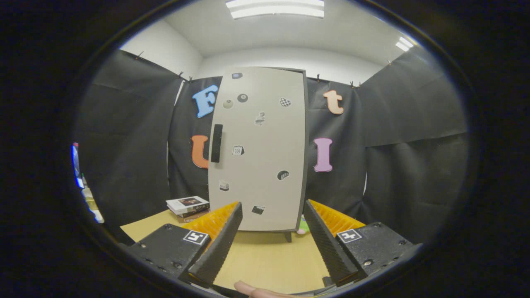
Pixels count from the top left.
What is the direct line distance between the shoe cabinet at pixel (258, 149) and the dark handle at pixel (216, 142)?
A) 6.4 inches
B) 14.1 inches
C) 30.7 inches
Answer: A) 6.4 inches
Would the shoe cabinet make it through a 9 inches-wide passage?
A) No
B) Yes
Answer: A) No
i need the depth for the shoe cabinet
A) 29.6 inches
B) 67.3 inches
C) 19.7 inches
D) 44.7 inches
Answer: C) 19.7 inches
